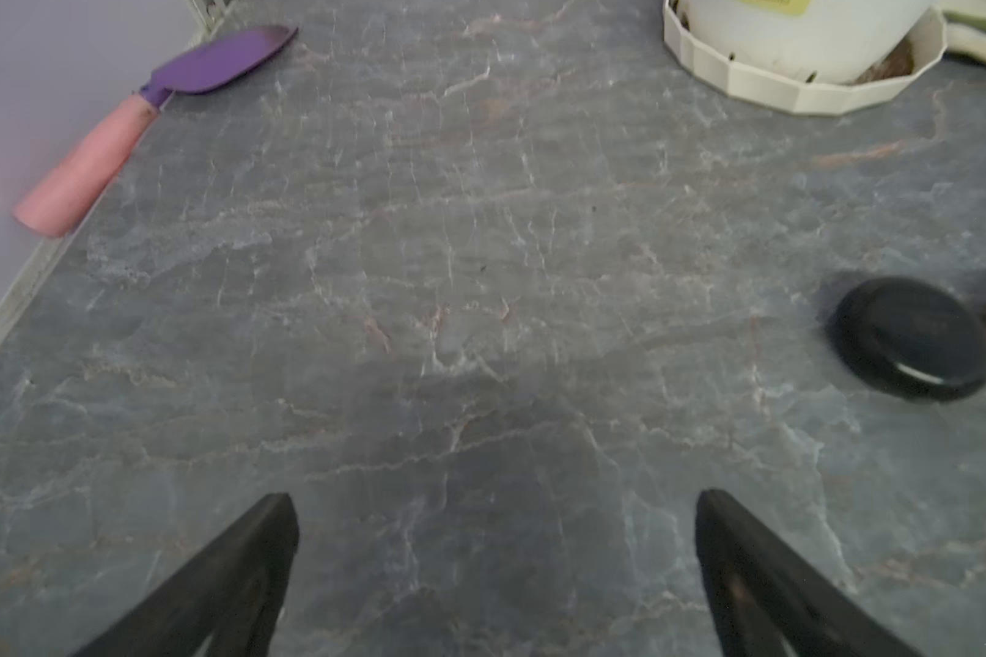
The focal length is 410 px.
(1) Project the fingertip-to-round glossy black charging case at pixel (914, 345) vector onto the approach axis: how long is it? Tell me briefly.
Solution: Estimated 6.8 cm.
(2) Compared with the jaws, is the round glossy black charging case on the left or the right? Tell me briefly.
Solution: Right, as far as I can tell.
